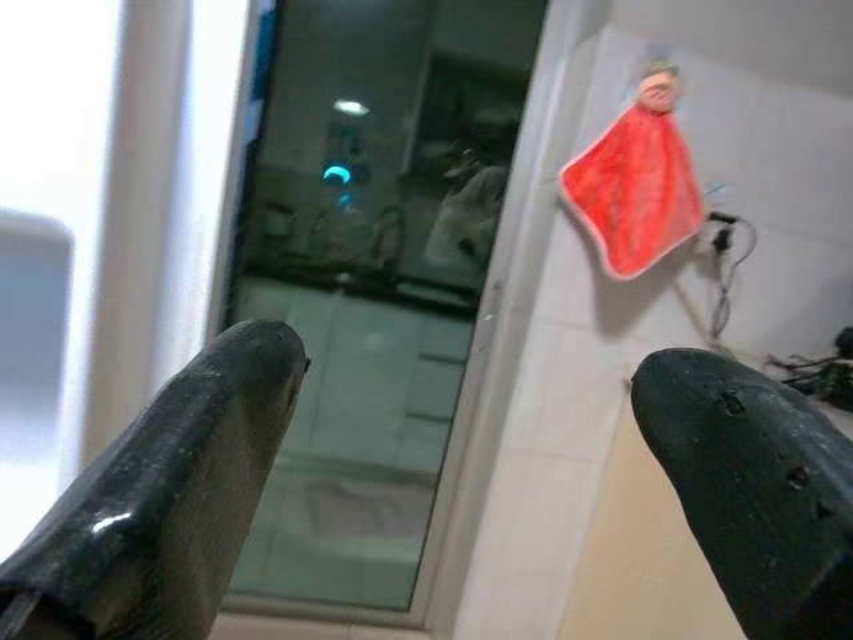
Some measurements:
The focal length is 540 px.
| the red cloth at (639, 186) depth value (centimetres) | 92 |
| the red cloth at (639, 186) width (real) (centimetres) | 23 |
